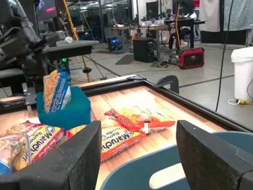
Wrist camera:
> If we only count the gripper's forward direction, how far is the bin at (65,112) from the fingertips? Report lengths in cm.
34.9 centimetres.
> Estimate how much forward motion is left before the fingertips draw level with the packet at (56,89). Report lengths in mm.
359 millimetres.
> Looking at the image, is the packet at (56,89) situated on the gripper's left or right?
Left.
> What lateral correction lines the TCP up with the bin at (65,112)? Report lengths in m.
Left by 0.138 metres.
